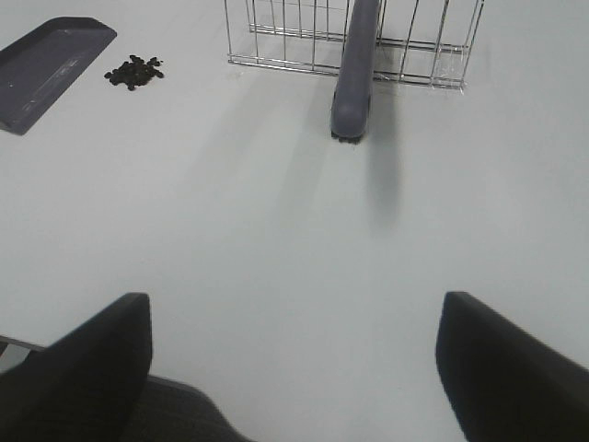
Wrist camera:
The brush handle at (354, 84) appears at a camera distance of 457 mm.
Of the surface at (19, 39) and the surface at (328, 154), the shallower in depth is the surface at (328, 154).
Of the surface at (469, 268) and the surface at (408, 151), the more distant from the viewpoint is the surface at (408, 151).
